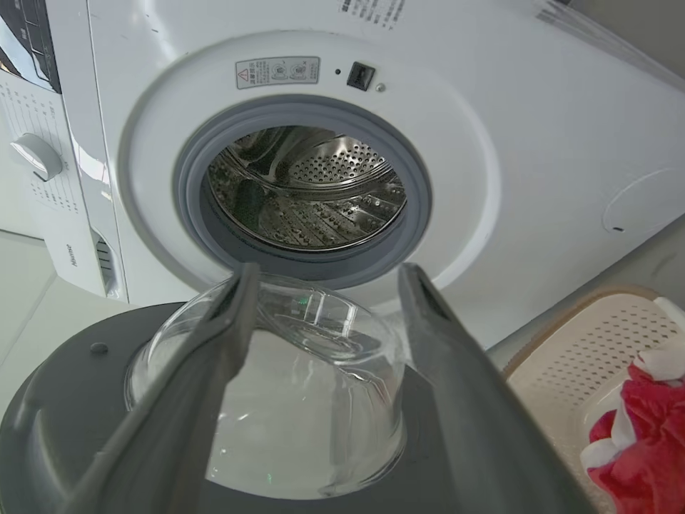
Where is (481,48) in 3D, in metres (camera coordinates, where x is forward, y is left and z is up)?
(0.303, -0.119, 0.178)

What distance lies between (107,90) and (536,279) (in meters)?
0.61

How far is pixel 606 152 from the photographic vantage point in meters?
0.39

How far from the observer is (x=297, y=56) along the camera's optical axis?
1.059ft

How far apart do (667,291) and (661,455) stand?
0.23 m

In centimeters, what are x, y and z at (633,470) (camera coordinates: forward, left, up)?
(38.7, -31.6, -23.2)

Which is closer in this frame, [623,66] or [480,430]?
[480,430]

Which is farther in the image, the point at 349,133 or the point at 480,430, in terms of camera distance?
the point at 349,133

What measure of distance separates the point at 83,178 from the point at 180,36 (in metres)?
0.24

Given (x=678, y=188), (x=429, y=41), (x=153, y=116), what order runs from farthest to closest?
(x=678, y=188) → (x=153, y=116) → (x=429, y=41)

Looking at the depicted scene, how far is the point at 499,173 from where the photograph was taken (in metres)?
0.41

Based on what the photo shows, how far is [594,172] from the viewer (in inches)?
16.02

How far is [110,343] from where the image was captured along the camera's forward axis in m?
0.36

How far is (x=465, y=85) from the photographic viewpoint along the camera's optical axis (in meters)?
0.33

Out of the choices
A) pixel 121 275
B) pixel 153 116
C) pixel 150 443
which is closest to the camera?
pixel 150 443

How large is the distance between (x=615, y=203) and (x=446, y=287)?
24.2cm

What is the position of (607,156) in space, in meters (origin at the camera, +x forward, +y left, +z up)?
(0.391, -0.287, 0.109)

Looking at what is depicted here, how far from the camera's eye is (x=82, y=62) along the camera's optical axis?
0.31 meters

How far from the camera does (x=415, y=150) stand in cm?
40.9

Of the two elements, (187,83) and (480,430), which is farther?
(187,83)

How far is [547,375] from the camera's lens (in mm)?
526

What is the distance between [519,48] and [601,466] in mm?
479

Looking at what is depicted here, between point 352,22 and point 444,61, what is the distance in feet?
0.29
